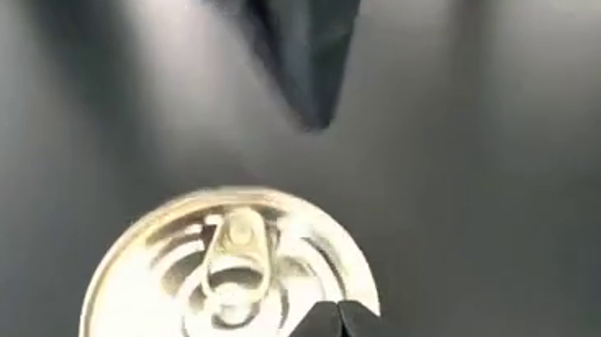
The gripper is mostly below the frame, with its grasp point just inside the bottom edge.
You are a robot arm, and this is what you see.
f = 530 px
Give the depth of the silver-lidded can relative to the camera.
a) 185 mm b) 337 mm c) 101 mm
a)
How much lateral travel brings the tool tip in line with the silver-lidded can?
a) right by 37 mm b) left by 37 mm
b)
